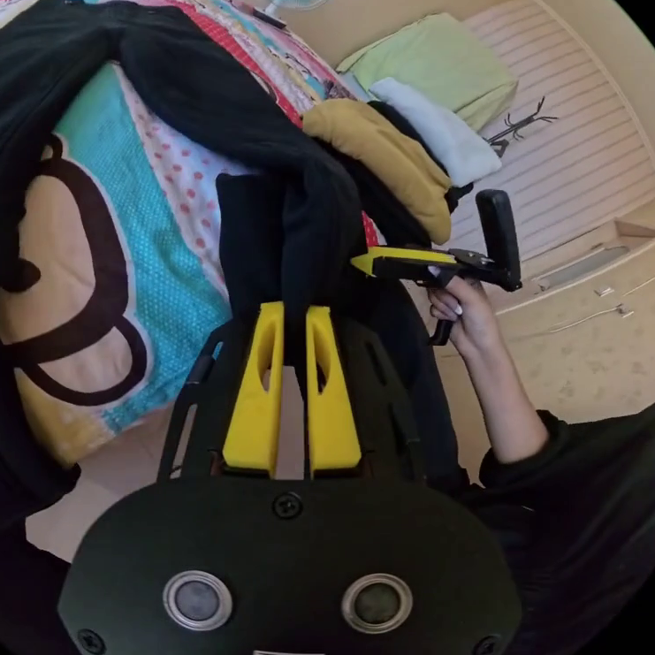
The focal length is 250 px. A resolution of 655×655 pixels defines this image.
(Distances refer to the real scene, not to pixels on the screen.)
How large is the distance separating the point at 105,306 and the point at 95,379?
37mm

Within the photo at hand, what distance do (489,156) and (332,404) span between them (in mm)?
900

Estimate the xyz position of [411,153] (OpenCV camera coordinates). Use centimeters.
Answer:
(16.9, -32.5, 39.2)

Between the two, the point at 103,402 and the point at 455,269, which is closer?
the point at 103,402

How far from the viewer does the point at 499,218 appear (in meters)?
0.21

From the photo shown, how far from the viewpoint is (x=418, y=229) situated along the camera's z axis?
47.1 centimetres

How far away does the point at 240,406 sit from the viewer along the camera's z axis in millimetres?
74

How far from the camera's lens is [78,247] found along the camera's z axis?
7.9 centimetres

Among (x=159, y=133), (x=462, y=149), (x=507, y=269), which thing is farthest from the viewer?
(x=462, y=149)

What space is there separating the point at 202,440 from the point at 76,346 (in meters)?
0.08

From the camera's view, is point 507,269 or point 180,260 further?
point 507,269

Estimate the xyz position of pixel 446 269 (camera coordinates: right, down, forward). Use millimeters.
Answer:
(119, -55, 228)

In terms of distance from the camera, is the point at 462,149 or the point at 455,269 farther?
the point at 462,149

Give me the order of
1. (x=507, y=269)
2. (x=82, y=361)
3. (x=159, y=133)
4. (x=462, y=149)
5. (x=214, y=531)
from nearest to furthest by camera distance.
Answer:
(x=214, y=531) < (x=82, y=361) < (x=159, y=133) < (x=507, y=269) < (x=462, y=149)

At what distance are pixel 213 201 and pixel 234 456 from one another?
0.16 m

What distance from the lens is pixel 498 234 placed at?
21.8cm

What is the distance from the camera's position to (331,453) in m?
0.07

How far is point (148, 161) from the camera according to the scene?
0.11 meters

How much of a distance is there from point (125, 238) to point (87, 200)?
3.4 centimetres

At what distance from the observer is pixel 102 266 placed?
90 millimetres

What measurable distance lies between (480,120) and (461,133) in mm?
1633

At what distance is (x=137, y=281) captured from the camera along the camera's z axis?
10.5cm

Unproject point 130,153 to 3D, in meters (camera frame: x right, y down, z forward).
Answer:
(-0.124, -0.112, 0.102)
